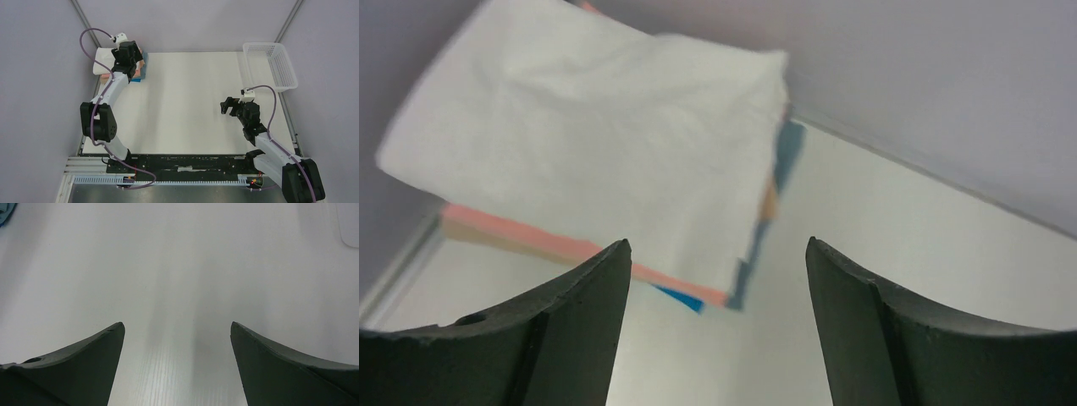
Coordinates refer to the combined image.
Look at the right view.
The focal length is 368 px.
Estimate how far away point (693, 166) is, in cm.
29.4
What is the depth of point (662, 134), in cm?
30.3
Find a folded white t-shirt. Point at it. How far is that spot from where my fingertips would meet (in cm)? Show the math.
Where the fingertips would meet: pixel (718, 249), depth: about 14.9 cm
Folded white t-shirt: pixel (604, 143), depth: about 29.3 cm
Forward = object depth - fingertip depth = 29.3 - 14.9 = 14.4 cm
Right of the fingertips: about -9.3 cm
Down from the fingertips: about -6.7 cm
Distance = sqrt(forward^2 + right^2 + down^2) = sqrt(14.4^2 + (-9.3)^2 + (-6.7)^2) = 18.4 cm
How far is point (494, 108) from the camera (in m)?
0.286
